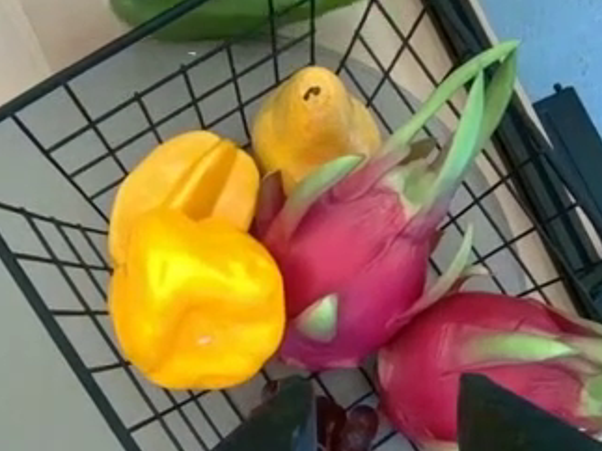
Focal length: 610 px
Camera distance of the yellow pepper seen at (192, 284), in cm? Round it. About 24 centimetres
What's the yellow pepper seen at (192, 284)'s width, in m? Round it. About 0.08 metres
